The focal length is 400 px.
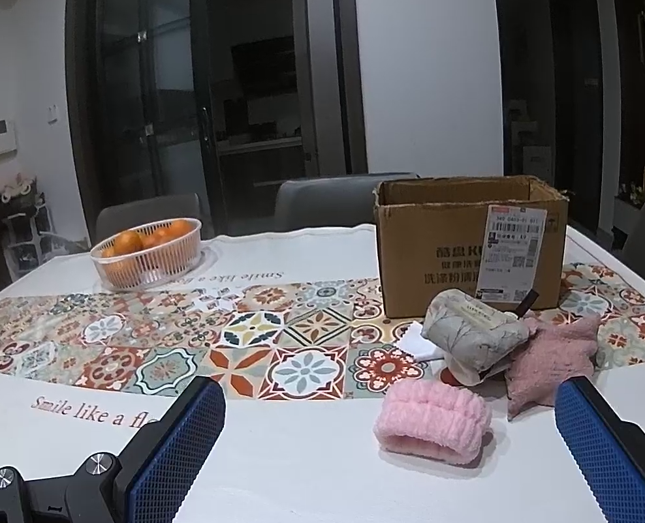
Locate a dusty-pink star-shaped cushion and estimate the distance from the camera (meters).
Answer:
[551,360], 0.316 meters

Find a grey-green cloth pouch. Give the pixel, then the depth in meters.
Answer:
(476, 334), 0.320 meters

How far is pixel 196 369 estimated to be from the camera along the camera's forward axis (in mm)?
464

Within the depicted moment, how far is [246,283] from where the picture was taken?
0.692 m

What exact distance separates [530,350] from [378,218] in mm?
228

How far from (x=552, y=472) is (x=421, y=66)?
160.2 cm

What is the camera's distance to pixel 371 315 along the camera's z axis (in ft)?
1.746

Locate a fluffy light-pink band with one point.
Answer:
(434,424)

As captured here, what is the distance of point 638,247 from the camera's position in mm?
589

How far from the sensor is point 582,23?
2.304 meters

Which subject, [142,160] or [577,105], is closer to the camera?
[142,160]

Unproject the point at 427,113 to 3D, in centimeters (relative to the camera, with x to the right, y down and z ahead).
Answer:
(42.6, -62.7, 156.1)

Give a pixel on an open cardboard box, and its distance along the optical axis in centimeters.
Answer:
(463, 240), 45.2 centimeters

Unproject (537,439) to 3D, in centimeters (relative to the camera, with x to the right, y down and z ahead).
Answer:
(17.7, 15.4, 28.1)

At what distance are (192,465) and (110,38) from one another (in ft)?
7.736

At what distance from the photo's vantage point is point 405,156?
164.5 centimetres

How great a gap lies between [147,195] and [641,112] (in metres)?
3.130

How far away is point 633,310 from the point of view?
42.1cm

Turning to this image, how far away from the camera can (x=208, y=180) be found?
1.906 metres

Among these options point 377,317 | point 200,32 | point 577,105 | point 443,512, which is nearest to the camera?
point 443,512

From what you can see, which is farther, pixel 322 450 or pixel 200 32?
pixel 200 32
